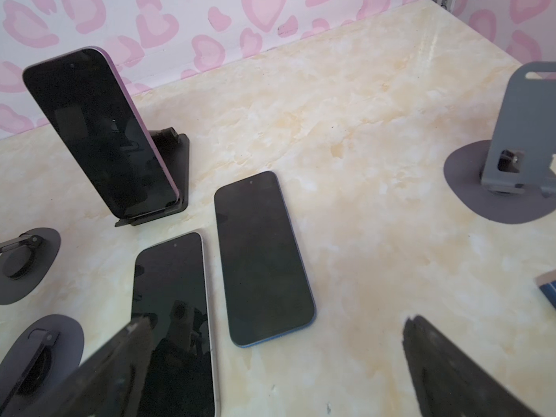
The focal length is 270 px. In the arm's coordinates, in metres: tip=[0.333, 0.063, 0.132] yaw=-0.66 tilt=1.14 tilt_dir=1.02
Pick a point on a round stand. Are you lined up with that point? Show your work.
Round stand: pixel (512, 209)
Going straight down, the gripper lands at: (312, 367)
Error right in the image ≈ 0.178 m
Error up in the image ≈ 0.100 m
Image right, in the arm's axes = (cos(yaw), sin(yaw)) = (cos(-0.66), sin(-0.66)) = (0.790, -0.613)
Image up, in the arm's axes = (-sin(yaw), cos(yaw)) = (0.613, 0.790)
Move = error right × image right + error up × image up = 0.178 × (0.790, -0.613) + 0.100 × (0.613, 0.790) = (0.202, -0.030) m
Target = tip + move = (0.333, 0.063) + (0.202, -0.030) = (0.535, 0.033) m
Length of the move = √(0.202² + (-0.030)²) = 0.204 m
Lined up (within 0.02 m)? 0.204 ≥ 0.02, so no
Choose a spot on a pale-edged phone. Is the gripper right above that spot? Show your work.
Pale-edged phone: pixel (76, 88)
Going straight down, the gripper lands at: (312, 367)
Error right in the image ≈ -0.161 m
Error up in the image ≈ 0.172 m
Image right, in the arm's axes = (cos(yaw), sin(yaw)) = (cos(-0.66), sin(-0.66)) = (0.790, -0.613)
Image up, in the arm's axes = (-sin(yaw), cos(yaw)) = (0.613, 0.790)
Move = error right × image right + error up × image up = -0.161 × (0.790, -0.613) + 0.172 × (0.613, 0.790) = (-0.022, 0.235) m
Target = tip + move = (0.333, 0.063) + (-0.022, 0.235) = (0.311, 0.298) m
Length of the move = √((-0.022)² + 0.235²) = 0.236 m
Lined up (within 0.02 m)? 0.236 ≥ 0.02, so no
